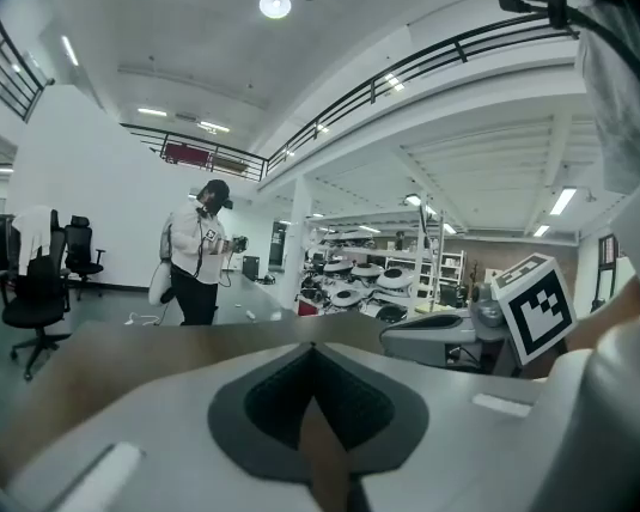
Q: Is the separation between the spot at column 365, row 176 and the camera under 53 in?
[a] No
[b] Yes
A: [a] No
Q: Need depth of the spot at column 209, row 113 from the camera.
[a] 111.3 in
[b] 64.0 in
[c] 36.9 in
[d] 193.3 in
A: [d] 193.3 in
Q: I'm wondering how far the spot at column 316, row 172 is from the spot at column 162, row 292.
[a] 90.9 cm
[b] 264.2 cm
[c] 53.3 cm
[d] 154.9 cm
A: [b] 264.2 cm
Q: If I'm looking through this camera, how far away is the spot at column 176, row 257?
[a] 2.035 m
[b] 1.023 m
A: [b] 1.023 m
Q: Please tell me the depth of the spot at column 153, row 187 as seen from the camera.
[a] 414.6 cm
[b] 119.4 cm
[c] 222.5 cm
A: [c] 222.5 cm
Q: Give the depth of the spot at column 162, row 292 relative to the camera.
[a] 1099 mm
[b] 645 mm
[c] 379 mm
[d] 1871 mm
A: [a] 1099 mm
